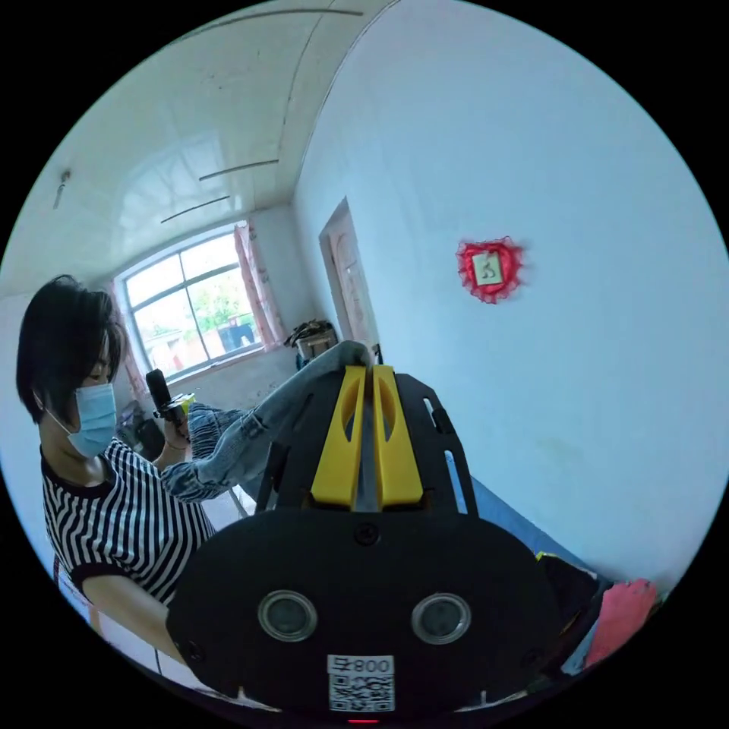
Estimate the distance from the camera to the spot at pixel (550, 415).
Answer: 57.5 cm
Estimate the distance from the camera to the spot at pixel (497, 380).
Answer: 76.8 cm
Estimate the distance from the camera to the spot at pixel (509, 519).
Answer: 77.3 cm
